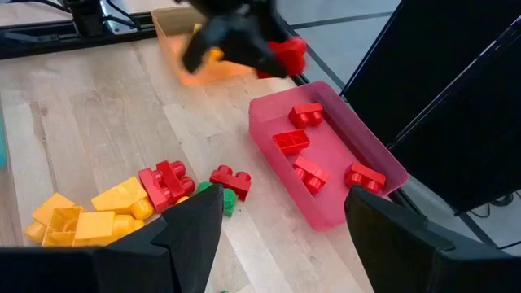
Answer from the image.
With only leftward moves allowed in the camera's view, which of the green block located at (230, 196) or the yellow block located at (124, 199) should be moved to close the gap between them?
The green block
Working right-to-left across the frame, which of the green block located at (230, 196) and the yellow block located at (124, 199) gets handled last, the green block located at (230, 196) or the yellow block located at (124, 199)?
The yellow block
